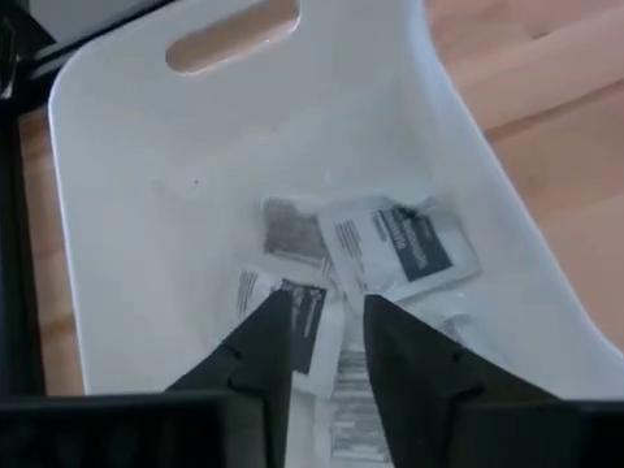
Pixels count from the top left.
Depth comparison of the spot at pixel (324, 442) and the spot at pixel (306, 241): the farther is the spot at pixel (306, 241).
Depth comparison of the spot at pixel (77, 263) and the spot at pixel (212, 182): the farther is the spot at pixel (212, 182).
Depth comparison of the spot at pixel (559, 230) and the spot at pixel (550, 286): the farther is the spot at pixel (559, 230).
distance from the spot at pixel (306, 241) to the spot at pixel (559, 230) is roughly 10.8 cm
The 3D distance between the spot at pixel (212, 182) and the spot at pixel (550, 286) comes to 15.2 cm.
